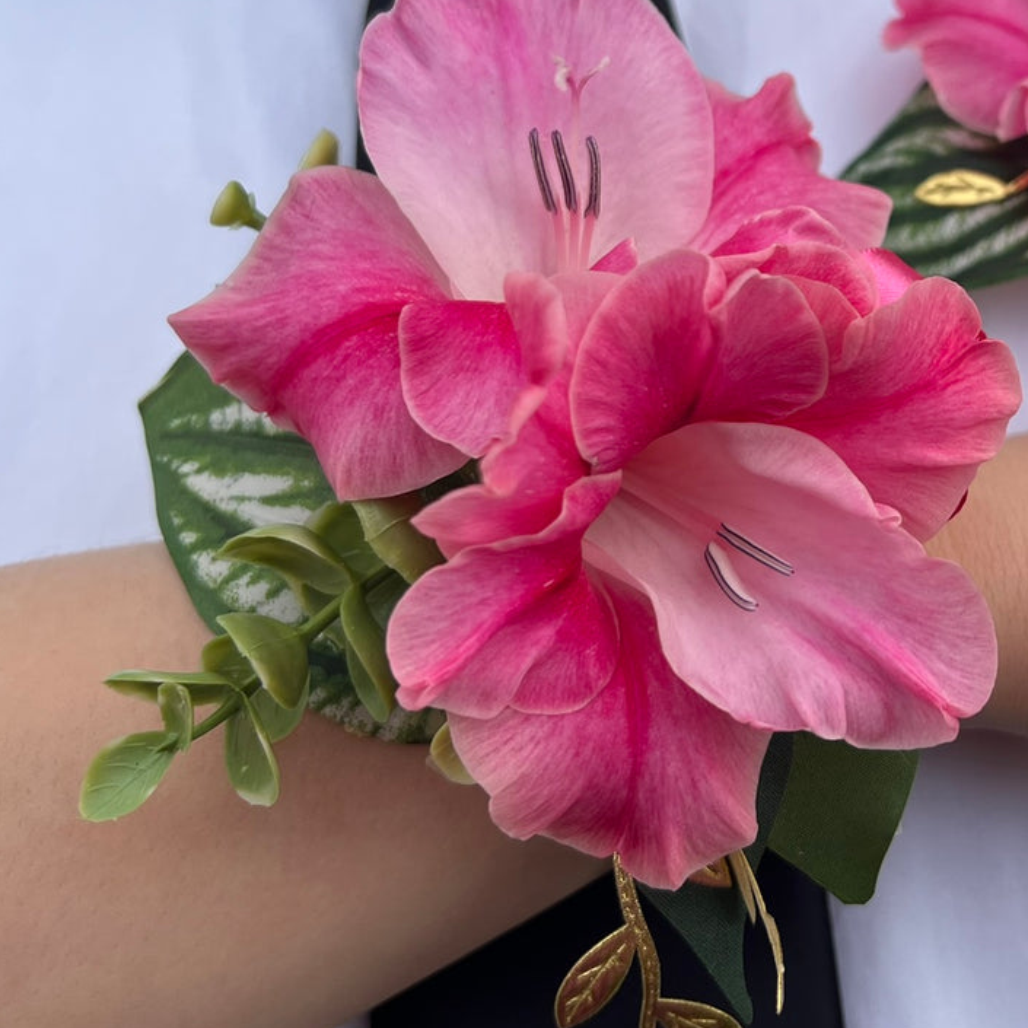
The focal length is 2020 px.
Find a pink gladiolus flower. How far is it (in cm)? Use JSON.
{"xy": [489, 199], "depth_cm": 29.7}
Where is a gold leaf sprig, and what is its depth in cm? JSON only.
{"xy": [653, 1003], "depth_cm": 32.0}
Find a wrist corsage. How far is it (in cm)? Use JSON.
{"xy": [578, 468], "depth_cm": 26.3}
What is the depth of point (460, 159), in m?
0.294
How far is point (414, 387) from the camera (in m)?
0.273
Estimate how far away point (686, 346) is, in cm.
26.4
